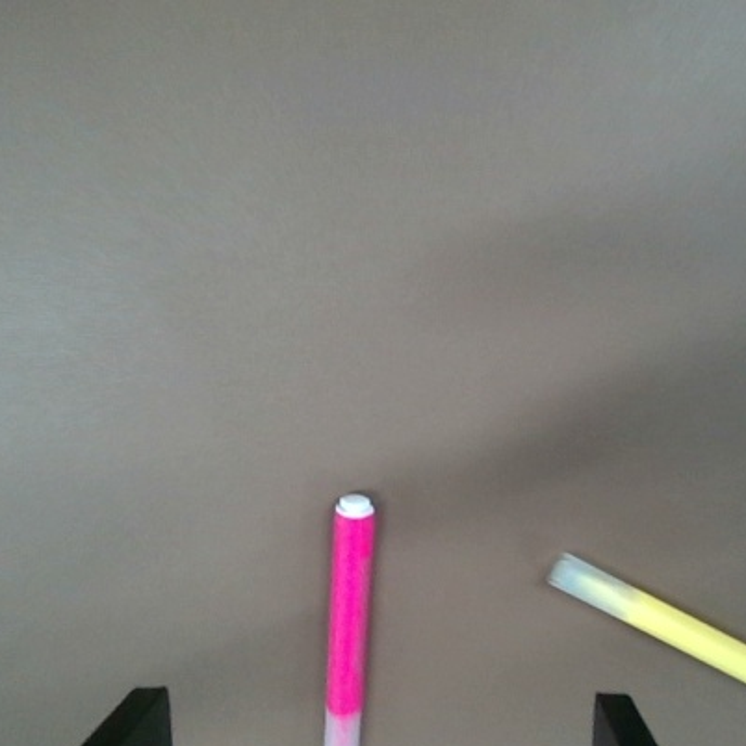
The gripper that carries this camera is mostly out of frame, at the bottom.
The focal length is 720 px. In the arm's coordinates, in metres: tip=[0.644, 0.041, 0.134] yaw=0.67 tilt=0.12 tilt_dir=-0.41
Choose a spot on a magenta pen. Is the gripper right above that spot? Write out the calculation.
Magenta pen: at (355, 511)
Where the gripper would land: (387, 520)
Offset right in the image: about -0.012 m
Offset up in the image: about 0.007 m
Image right, in the arm's axes = (cos(yaw), sin(yaw)) = (cos(0.67), sin(0.67)) = (0.784, 0.621)
Image up, in the arm's axes = (-sin(yaw), cos(yaw)) = (-0.621, 0.784)
Move = offset right * image right + offset up * image up = -0.012 * (0.784, 0.621) + 0.007 * (-0.621, 0.784) = (-0.014, -0.002) m
Goal = tip + move = (0.644, 0.041) + (-0.014, -0.002) = (0.630, 0.039) m
Distance to move = sqrt((-0.014)^2 + (-0.002)^2) = 0.014 m
Lined up (within 0.02 m)? 0.014 < 0.02, so yes
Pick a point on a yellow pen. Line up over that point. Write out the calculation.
Yellow pen: at (624, 602)
Where the gripper would land: (387, 520)
Offset right in the image: about 0.101 m
Offset up in the image: about -0.039 m
Image right, in the arm's axes = (cos(yaw), sin(yaw)) = (cos(0.67), sin(0.67)) = (0.784, 0.621)
Image up, in the arm's axes = (-sin(yaw), cos(yaw)) = (-0.621, 0.784)
Move = offset right * image right + offset up * image up = 0.101 * (0.784, 0.621) + (-0.039) * (-0.621, 0.784) = (0.103, 0.032) m
Goal = tip + move = (0.644, 0.041) + (0.103, 0.032) = (0.747, 0.073) m
Distance to move = sqrt(0.103^2 + 0.032^2) = 0.108 m
Lined up before moving (within 0.02 m)? 0.108 >= 0.02, so no
